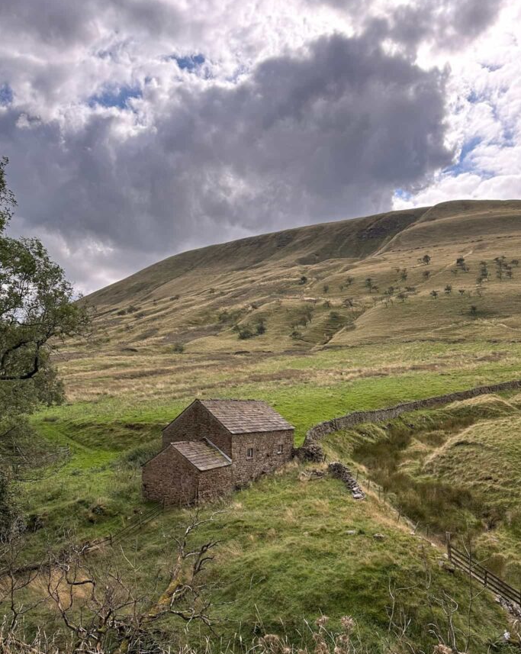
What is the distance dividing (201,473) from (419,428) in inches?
1035

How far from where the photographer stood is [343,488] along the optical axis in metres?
26.3

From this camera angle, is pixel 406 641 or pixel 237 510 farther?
pixel 237 510

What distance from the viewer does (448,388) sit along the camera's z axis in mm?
55037

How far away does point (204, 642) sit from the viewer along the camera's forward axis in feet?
45.6

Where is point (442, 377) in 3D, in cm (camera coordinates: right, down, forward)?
(2541, 713, 6272)

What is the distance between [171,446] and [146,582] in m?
8.93

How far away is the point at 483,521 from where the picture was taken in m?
24.6

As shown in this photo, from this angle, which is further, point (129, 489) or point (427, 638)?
point (129, 489)

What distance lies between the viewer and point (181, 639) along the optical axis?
13525 millimetres

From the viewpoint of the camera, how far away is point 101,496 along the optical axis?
27.3 meters

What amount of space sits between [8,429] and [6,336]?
7984 mm

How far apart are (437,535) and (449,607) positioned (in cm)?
1143

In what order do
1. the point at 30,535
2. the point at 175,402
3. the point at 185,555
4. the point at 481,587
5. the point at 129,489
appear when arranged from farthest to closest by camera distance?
the point at 175,402, the point at 129,489, the point at 30,535, the point at 481,587, the point at 185,555

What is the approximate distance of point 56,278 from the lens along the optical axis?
79.4ft

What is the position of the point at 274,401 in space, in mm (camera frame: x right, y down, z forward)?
(1641, 8326, 50484)

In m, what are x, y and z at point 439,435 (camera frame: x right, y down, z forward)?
(16.57, 10.08, 41.39)

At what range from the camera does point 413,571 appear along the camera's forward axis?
15.8 m

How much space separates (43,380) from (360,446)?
25.1m

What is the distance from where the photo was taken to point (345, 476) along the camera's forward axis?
27.5 meters

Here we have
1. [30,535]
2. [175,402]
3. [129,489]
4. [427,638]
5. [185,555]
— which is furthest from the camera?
[175,402]

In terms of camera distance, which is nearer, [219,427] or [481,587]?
[481,587]

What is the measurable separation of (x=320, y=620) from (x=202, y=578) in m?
10.5
